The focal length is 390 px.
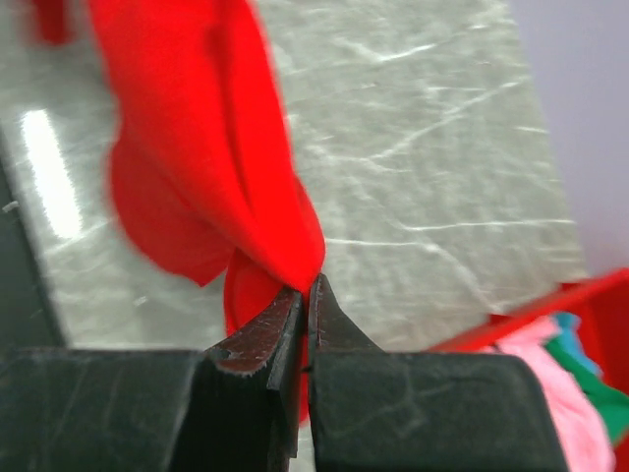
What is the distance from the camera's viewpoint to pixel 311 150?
0.475 metres

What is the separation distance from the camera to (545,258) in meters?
0.589

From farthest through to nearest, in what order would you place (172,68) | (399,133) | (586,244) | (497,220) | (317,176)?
(586,244) → (497,220) → (399,133) → (317,176) → (172,68)

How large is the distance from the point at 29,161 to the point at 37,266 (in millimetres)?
104

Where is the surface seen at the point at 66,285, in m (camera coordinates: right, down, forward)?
(-0.253, 0.051, 0.378)

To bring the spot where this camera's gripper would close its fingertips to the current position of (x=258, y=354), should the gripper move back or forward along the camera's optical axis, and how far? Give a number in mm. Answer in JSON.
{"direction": "back", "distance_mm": 75}

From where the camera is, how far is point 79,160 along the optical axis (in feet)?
1.282

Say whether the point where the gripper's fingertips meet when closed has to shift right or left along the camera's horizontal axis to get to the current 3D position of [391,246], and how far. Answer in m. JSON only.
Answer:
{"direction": "right", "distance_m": 0.095}

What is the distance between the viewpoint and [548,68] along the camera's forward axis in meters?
0.584

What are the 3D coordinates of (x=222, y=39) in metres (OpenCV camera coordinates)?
(-0.043, -0.084, 0.166)

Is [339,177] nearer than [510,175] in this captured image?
Yes

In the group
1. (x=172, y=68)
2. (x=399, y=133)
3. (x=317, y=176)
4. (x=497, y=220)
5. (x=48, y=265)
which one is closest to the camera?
(x=172, y=68)

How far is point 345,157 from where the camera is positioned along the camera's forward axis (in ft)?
1.606

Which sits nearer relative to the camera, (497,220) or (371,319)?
(371,319)

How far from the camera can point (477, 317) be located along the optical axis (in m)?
0.538

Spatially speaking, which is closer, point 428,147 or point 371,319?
point 371,319

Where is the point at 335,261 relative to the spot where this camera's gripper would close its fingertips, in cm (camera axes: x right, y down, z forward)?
(2.2, 1.4, 32.5)

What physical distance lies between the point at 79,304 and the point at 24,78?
9.11 inches

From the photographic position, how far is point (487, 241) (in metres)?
0.554

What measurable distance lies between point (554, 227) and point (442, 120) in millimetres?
252

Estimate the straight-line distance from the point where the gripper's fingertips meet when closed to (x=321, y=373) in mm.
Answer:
117

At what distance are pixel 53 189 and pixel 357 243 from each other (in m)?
0.333

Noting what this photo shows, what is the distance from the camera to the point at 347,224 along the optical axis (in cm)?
48.3

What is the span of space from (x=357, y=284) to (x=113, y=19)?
0.376 m

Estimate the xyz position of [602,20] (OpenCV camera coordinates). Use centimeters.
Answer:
(36.9, -28.1, 50.4)

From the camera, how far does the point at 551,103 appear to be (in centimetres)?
59.4

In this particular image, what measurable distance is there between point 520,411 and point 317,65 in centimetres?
51.1
